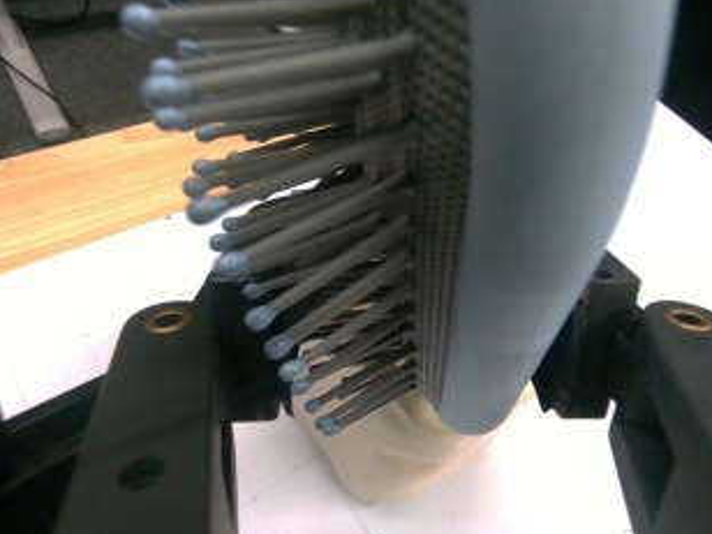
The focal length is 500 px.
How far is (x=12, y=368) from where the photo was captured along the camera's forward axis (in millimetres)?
217

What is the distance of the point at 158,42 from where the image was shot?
4.705 feet

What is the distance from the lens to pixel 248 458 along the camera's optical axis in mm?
210

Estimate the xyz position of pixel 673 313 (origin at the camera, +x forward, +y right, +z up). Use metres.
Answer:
(0.076, 0.050, -0.007)

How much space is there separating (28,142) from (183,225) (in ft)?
3.622

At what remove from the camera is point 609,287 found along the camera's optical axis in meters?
0.082

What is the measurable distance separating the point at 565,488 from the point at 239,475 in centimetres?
14.5

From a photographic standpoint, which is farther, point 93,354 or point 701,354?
point 93,354

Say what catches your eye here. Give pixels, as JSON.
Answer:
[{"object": "grey bristles", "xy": [283, 236]}]

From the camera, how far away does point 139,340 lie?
0.242 ft

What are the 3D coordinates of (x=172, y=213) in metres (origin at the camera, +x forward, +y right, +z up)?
(0.276, -0.100, 0.029)

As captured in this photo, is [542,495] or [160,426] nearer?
[160,426]

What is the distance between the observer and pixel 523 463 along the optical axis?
0.742 ft

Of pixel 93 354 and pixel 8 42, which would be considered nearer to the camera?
pixel 93 354

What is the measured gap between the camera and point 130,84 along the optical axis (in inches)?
51.54

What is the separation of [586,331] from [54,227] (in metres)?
0.288

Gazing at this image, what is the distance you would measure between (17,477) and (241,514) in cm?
15.2

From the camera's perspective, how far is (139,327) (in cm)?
7.7
